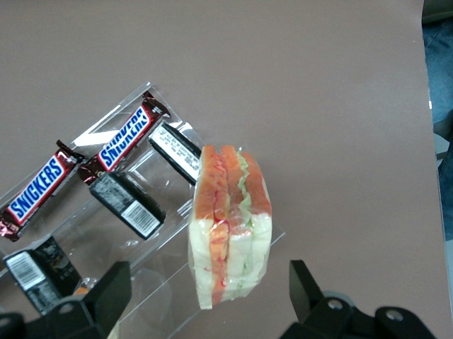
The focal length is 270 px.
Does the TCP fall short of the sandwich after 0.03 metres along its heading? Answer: No
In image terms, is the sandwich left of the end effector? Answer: No
